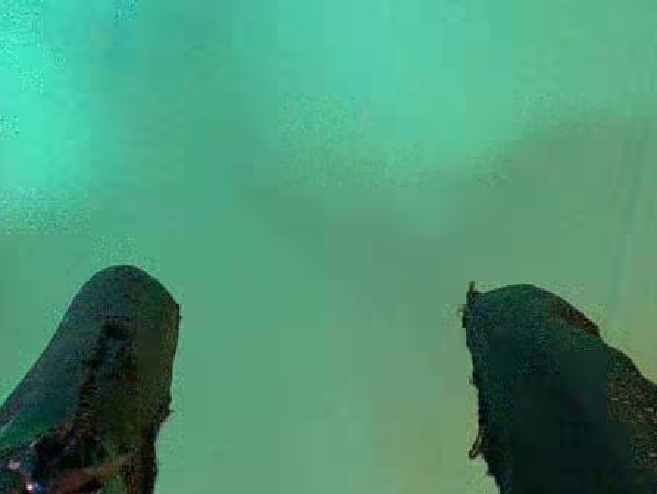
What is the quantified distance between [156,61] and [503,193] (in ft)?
0.410

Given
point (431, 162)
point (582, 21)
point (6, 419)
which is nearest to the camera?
point (6, 419)

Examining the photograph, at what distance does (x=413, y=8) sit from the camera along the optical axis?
0.174 metres

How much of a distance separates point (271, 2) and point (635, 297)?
0.492 ft

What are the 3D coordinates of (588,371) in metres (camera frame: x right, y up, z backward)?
(0.031, -0.015, -0.075)

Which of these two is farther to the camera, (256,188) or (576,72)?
(256,188)

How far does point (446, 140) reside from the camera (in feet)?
0.622

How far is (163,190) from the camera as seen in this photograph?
226mm

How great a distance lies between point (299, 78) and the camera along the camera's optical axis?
0.191 meters

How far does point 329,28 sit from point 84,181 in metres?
0.121

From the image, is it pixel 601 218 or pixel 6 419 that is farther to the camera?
pixel 601 218

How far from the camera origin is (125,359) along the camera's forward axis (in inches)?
2.83

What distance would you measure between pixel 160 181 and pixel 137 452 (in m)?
0.168

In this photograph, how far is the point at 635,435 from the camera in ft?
0.215

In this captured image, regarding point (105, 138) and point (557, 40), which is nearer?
point (557, 40)

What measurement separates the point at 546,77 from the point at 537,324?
0.111m

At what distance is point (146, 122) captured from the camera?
8.42 inches

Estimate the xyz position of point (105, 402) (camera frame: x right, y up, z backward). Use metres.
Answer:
(-0.026, -0.018, -0.066)

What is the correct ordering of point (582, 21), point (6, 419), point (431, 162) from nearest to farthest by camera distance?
point (6, 419)
point (582, 21)
point (431, 162)

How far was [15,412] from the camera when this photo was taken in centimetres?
6.3

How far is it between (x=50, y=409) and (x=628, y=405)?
6.5cm

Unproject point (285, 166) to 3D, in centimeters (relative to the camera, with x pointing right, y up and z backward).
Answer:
(-1.6, 2.8, -20.8)

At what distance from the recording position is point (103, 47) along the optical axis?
0.204m
